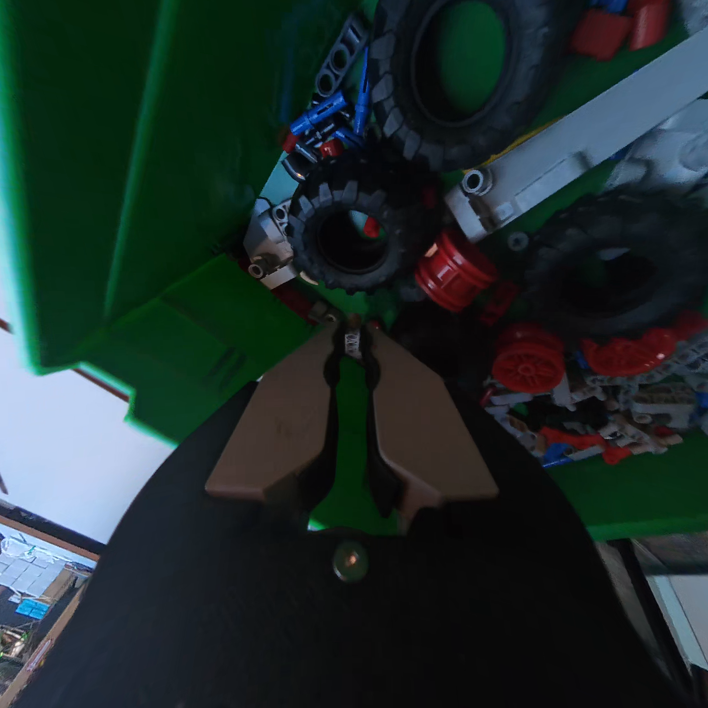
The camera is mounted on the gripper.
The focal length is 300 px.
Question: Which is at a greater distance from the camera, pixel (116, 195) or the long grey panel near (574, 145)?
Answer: The long grey panel near (574, 145)

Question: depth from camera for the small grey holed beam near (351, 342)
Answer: 148mm

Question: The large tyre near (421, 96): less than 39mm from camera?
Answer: No

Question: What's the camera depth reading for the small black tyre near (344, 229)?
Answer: 136mm

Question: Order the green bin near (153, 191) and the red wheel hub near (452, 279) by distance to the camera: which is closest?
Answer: The green bin

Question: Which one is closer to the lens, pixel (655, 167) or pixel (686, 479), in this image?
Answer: Pixel (655, 167)

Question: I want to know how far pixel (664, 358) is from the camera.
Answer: 129mm

